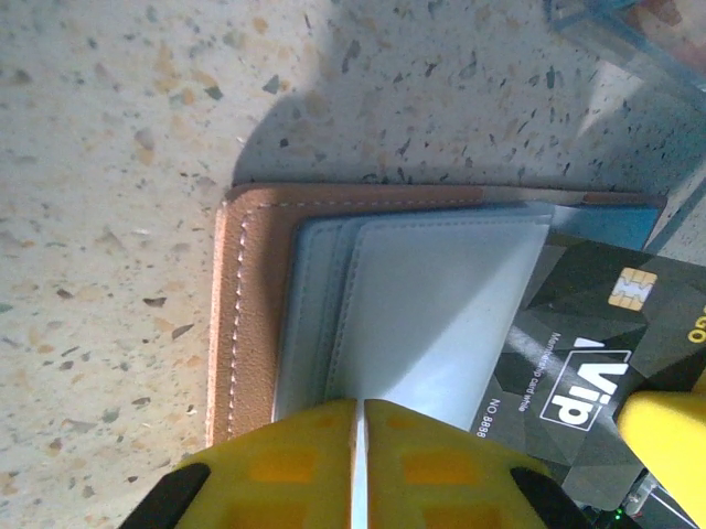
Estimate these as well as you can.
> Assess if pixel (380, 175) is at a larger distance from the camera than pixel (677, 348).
No
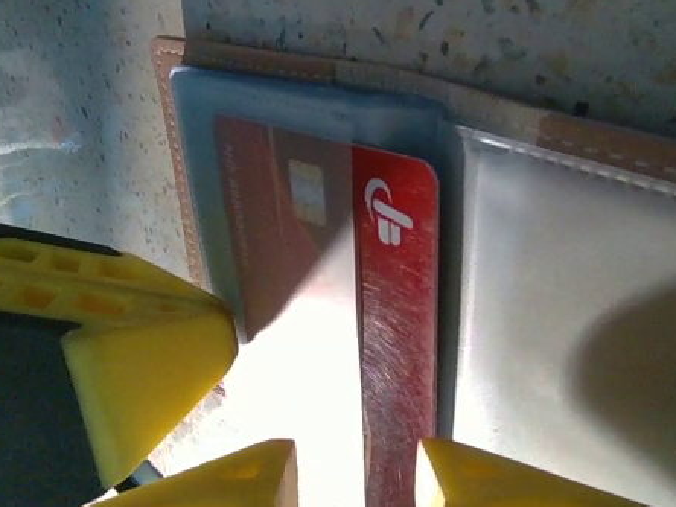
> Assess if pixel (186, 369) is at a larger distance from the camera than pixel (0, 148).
No
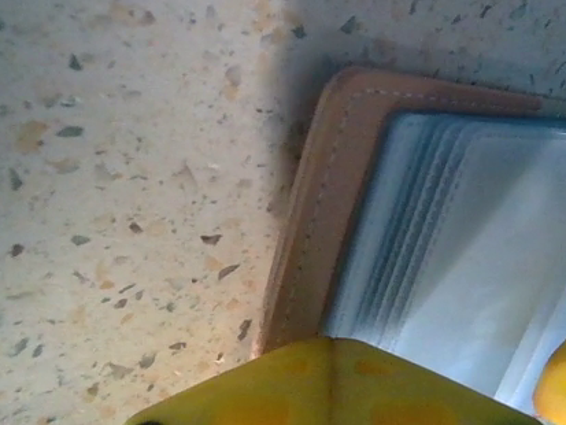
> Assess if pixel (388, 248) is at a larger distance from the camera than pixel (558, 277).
No
